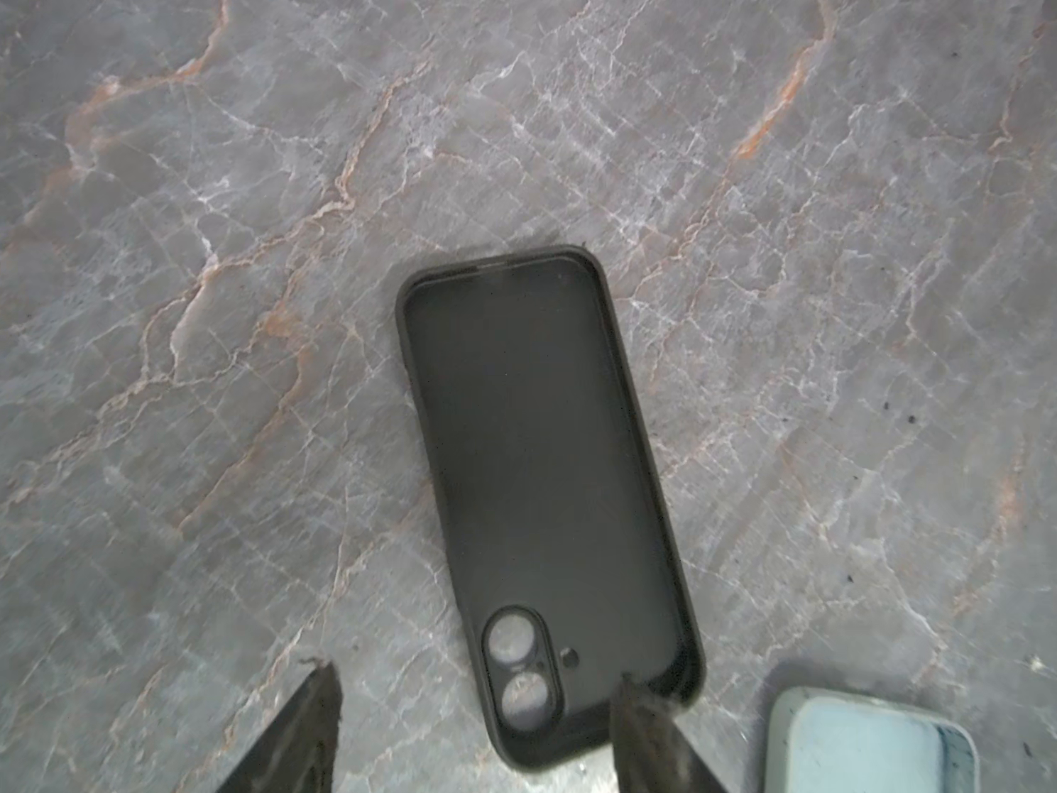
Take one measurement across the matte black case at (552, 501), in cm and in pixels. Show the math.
True size: about 7.5 cm
Opposite edges: (442, 528), (656, 477)
Size in the image = sqrt((656 - 442)^2 + (528 - 477)^2) = 220 px
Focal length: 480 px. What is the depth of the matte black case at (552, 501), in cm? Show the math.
Distance = focal length * true size / size in the image = 480 * 7.5 / 220 = 16.4 cm
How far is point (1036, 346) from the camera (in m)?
0.202
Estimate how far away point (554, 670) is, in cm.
15.6
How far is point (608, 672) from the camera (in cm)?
15.9
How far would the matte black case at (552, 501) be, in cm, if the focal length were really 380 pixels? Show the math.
Distance = focal length * true size / size in the image = 380 * 7.5 / 220 = 13.0 cm
